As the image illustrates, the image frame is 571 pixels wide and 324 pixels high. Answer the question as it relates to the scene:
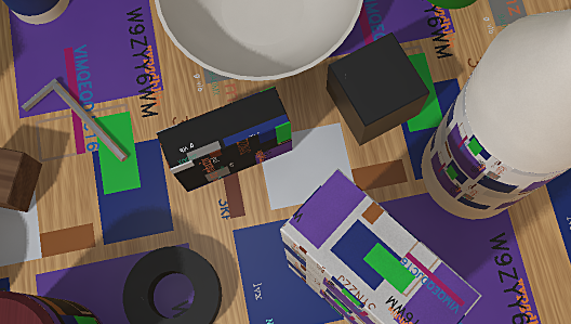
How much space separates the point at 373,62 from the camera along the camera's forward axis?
0.489m

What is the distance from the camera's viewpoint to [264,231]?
20.30 inches

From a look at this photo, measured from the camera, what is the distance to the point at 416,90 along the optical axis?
48.3cm

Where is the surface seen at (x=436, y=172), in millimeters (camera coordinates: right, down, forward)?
(103, 7, 477)

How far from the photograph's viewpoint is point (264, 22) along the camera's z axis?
0.551 meters

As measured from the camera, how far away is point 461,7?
1.809 feet

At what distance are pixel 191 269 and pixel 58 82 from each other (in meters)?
0.183

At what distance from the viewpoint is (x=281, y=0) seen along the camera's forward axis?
555mm

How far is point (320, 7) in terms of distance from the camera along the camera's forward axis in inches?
21.60

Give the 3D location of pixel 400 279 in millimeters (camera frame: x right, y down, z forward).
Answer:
(53, 53, 322)

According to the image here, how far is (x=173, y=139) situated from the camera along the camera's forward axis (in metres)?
0.459

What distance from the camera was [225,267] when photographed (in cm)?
51.0

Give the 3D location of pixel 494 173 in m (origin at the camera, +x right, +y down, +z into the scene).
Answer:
(0.118, 0.007, 0.391)
